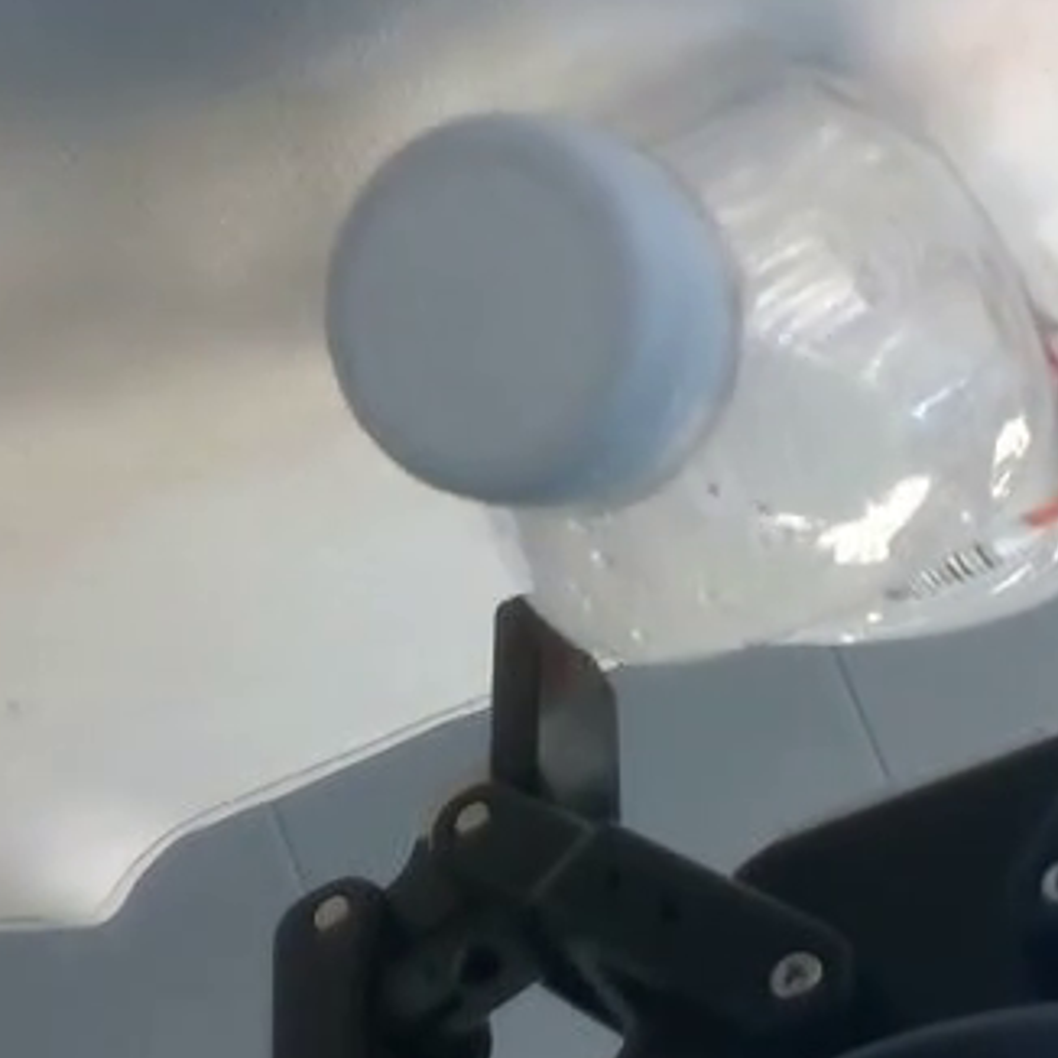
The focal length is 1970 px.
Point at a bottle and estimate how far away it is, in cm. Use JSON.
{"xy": [764, 394], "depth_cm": 19.2}
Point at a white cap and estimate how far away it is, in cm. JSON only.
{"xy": [533, 293], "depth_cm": 16.3}
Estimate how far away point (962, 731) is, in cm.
125.6
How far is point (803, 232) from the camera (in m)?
0.200
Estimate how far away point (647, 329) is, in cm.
16.2
